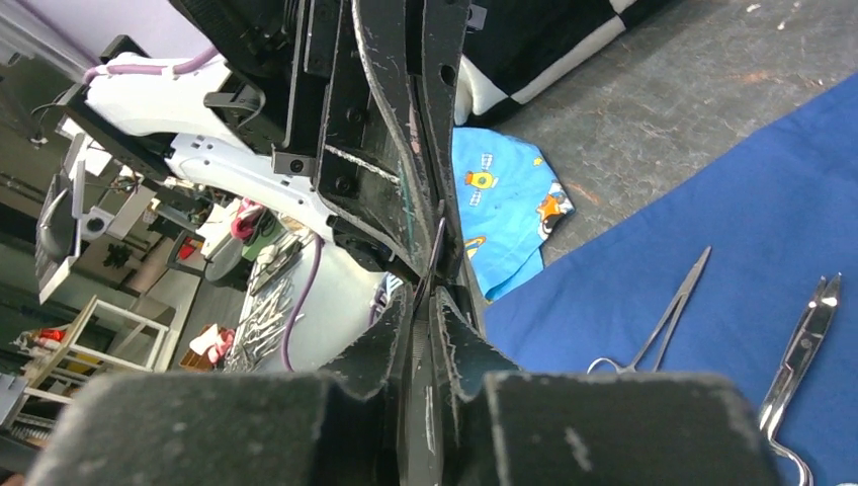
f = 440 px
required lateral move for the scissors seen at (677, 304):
Right.
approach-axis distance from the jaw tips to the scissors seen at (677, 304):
8.8 centimetres.
